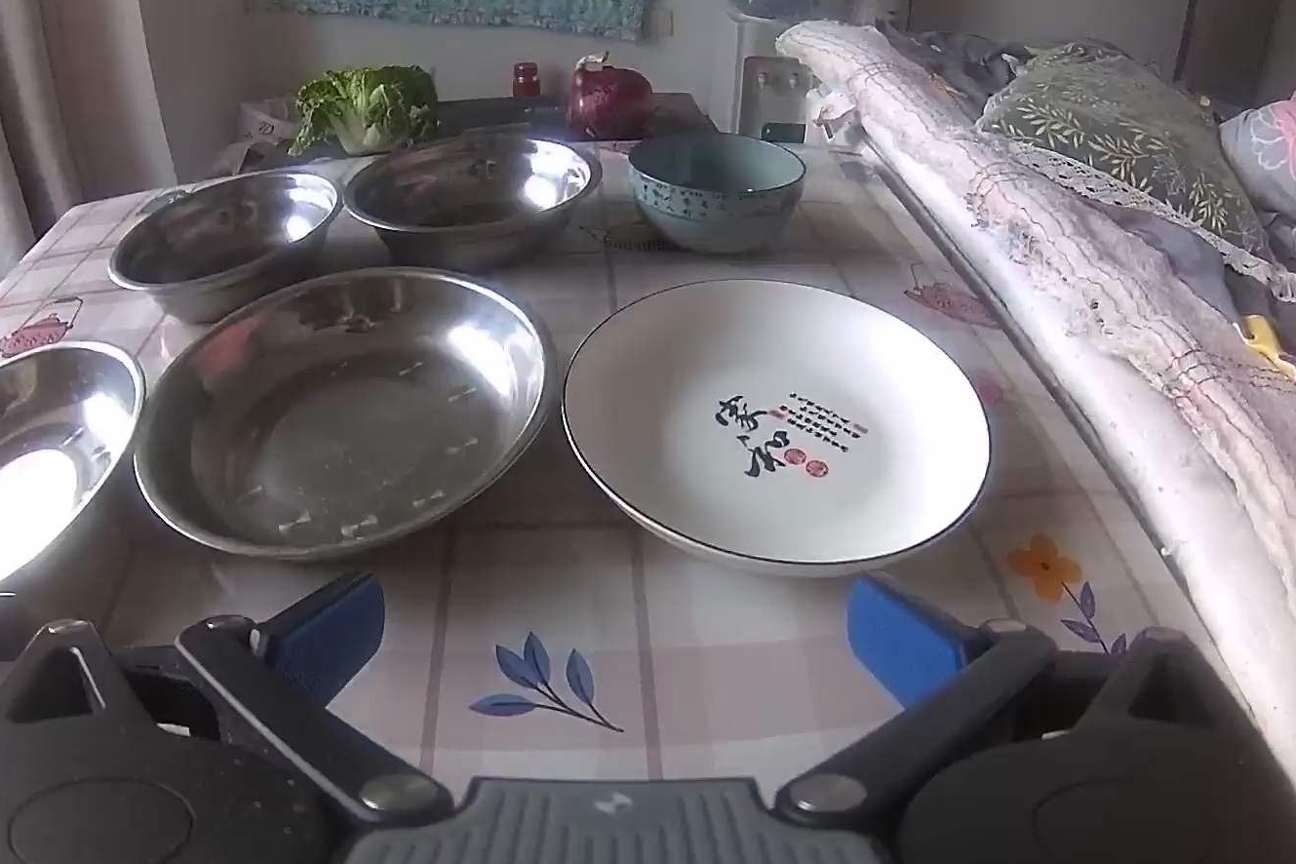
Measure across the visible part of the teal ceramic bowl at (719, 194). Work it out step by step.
True size ≈ 10.2 cm
Opposite edges: (633, 193), (801, 193)
Size in the image = 801 - 633 = 168 px
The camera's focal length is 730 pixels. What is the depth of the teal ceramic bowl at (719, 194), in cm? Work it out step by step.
Depth = focal length * true size / size in the image = 730 * 10.2 / 168 = 44.3 cm
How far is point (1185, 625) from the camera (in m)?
0.236
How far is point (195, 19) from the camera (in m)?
1.539
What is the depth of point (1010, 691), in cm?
6.9
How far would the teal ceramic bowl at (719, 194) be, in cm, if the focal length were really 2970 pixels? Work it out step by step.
Depth = focal length * true size / size in the image = 2970 * 10.2 / 168 = 180.3 cm
